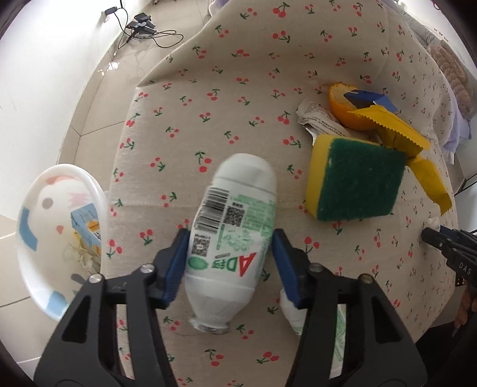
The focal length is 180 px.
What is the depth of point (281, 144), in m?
0.156
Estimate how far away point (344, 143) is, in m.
0.094
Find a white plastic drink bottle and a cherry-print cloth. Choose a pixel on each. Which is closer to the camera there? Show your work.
White plastic drink bottle: at (232, 226), depth ≈ 10.4 cm
Cherry-print cloth: at (229, 92), depth ≈ 17.5 cm
Comparison: 10.4 < 17.5
Closer: white plastic drink bottle
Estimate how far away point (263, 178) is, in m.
0.114
